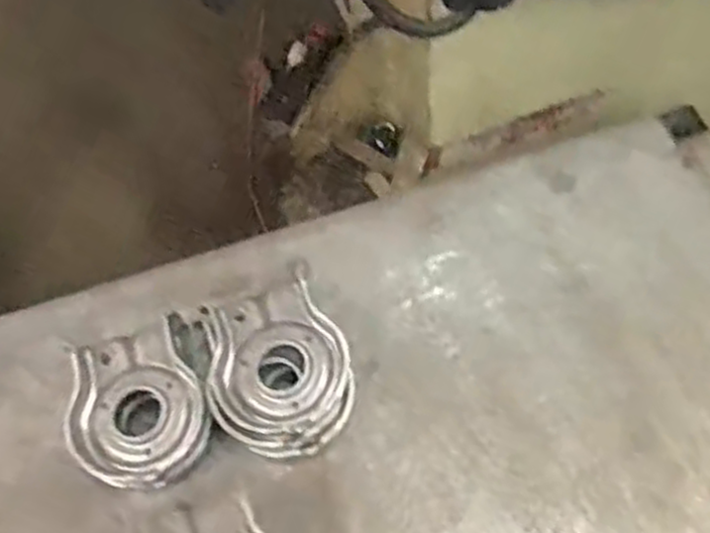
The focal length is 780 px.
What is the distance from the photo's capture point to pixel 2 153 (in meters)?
2.014

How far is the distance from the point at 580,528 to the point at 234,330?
0.309 m

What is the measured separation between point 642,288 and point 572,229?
0.263 feet

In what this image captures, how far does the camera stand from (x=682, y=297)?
65.5 cm

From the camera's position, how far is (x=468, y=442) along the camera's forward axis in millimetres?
618

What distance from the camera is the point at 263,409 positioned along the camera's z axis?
59.9cm

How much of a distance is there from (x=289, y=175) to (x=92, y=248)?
29.22 inches

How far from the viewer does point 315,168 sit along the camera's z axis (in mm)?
1470

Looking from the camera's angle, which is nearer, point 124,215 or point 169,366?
point 169,366

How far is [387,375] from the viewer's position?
646 mm

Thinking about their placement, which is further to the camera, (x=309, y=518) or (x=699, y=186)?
(x=699, y=186)

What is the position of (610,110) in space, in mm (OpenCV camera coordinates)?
(271, -166, 814)

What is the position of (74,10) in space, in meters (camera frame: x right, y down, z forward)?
(-0.707, -0.647, 2.011)

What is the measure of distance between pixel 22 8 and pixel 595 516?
6.424 ft

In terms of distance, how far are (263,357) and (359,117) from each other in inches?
35.38

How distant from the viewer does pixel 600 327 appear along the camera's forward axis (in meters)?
0.651

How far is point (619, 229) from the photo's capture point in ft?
2.258

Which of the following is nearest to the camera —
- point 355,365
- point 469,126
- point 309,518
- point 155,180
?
point 309,518

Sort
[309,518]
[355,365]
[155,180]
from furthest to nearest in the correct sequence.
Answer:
[155,180] → [355,365] → [309,518]

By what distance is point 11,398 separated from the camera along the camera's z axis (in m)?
0.663

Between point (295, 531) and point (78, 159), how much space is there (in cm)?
162.5

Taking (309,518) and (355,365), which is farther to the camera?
(355,365)

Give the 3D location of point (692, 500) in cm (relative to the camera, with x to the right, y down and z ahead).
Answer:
(25.4, 17.7, 57.5)
